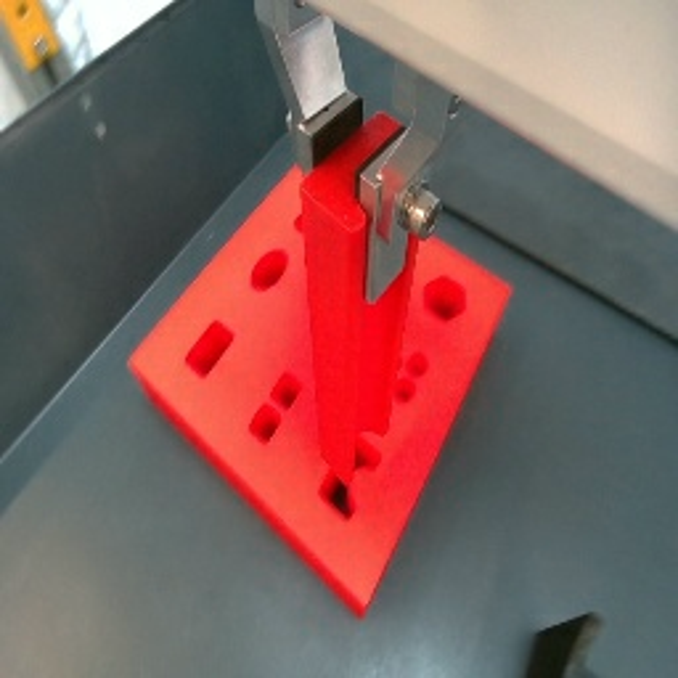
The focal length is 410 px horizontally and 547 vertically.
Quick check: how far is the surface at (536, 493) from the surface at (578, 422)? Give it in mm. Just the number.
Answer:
67
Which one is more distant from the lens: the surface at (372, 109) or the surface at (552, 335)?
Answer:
surface at (372, 109)
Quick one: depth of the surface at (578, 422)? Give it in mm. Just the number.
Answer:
352
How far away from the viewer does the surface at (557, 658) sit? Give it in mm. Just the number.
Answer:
239
